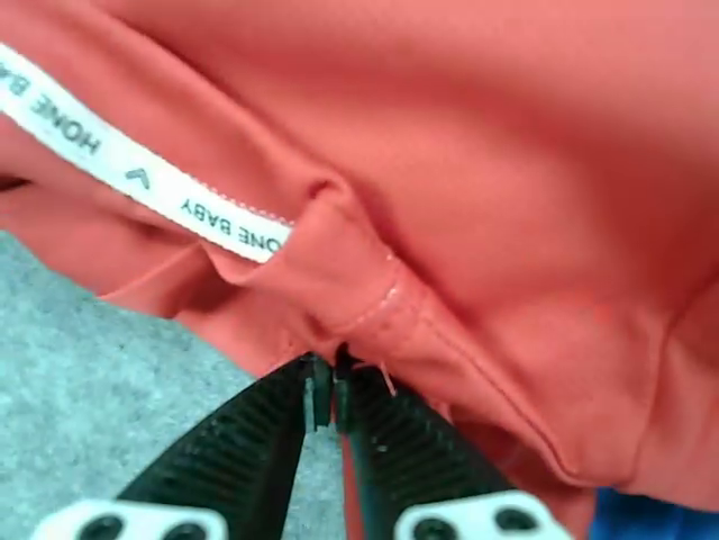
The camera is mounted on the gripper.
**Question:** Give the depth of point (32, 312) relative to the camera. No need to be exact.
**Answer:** I'd say 14 cm.

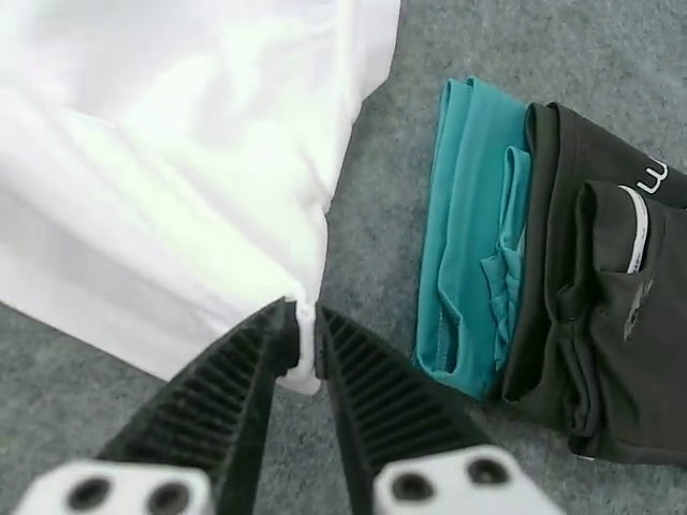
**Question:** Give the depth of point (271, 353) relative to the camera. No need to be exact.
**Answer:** I'd say 11 cm.

